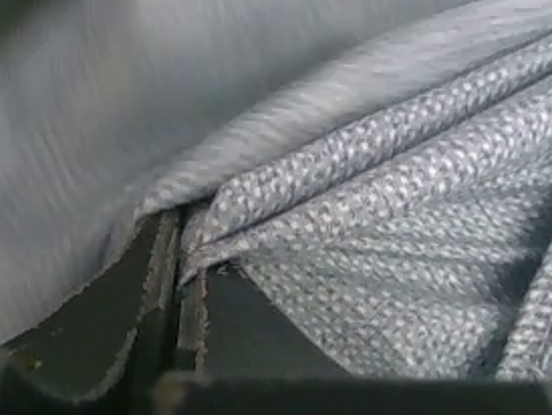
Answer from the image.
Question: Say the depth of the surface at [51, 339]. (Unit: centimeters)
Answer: 8.4

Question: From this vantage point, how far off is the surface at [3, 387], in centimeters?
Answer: 4.0

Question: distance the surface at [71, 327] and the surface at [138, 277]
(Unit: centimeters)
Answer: 1.8

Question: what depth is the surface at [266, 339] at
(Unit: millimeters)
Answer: 86

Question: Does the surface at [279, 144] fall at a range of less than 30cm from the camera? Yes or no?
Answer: yes

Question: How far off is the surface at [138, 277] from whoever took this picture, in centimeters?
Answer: 10.5

